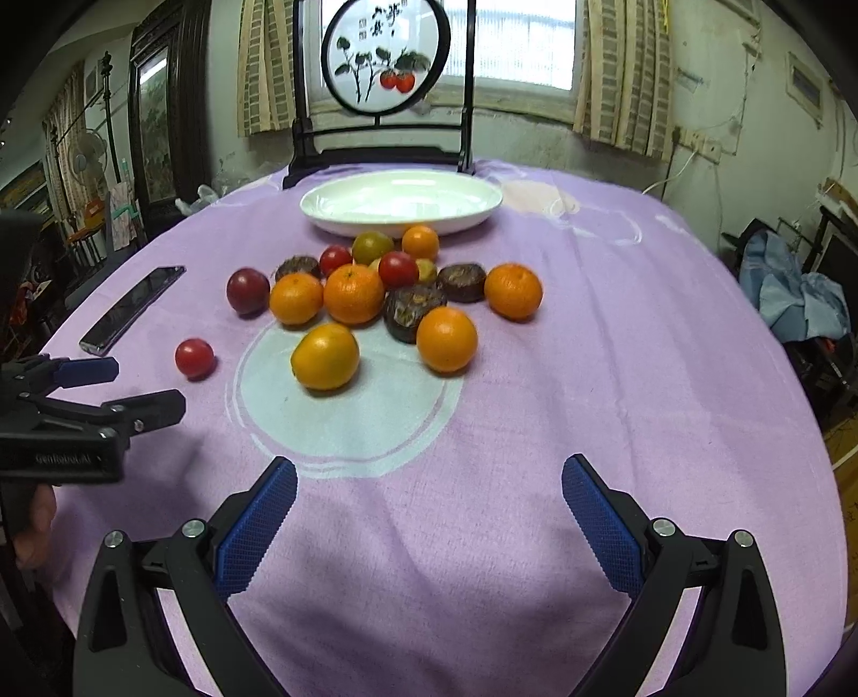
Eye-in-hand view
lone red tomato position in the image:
(193, 358)
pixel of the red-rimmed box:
Not in view
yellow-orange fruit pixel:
(325, 355)
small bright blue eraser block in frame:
No
